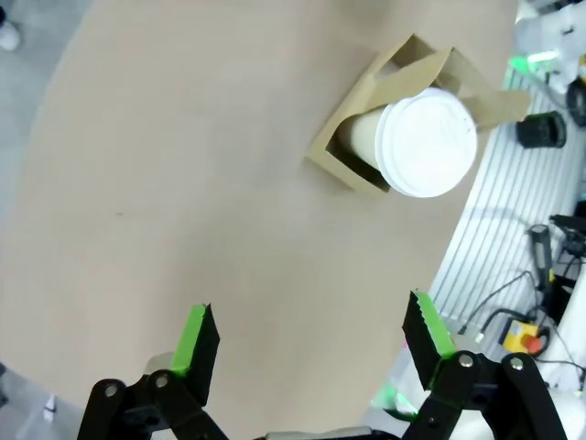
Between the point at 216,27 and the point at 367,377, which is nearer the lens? the point at 216,27
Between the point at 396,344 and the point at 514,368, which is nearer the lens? the point at 514,368
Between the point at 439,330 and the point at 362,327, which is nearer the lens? the point at 439,330
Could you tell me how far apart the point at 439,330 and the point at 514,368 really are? 3.0 cm
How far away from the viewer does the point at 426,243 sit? 45.1 cm
